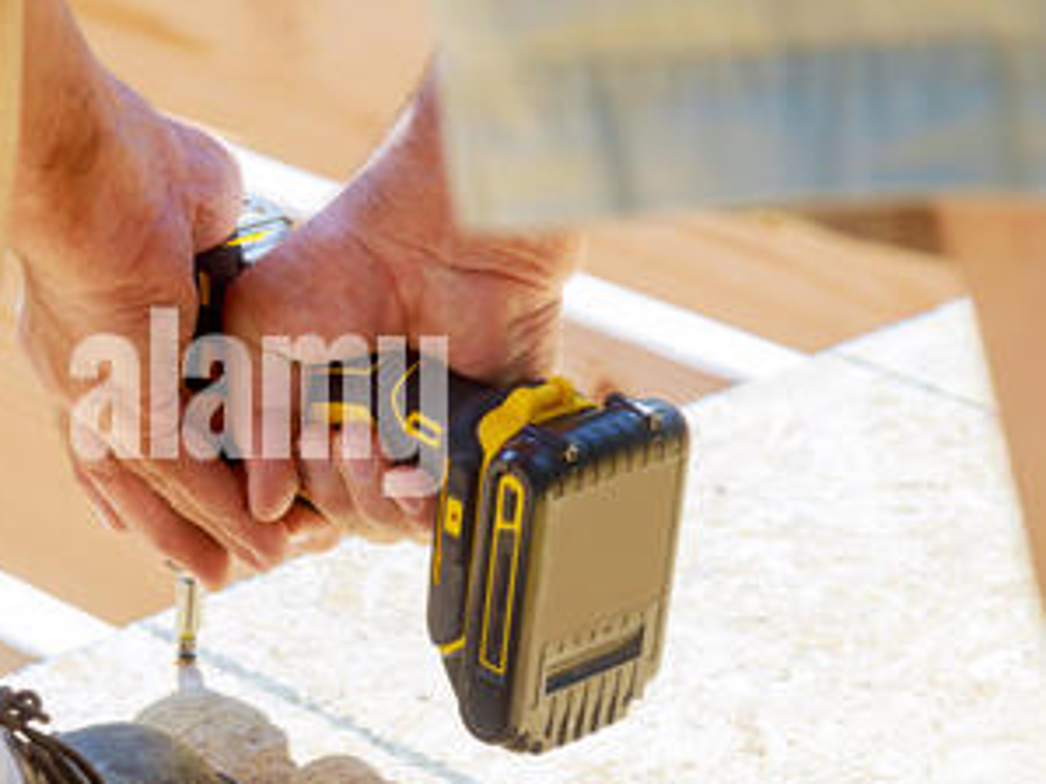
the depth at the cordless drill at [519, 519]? About 96.5 centimeters.
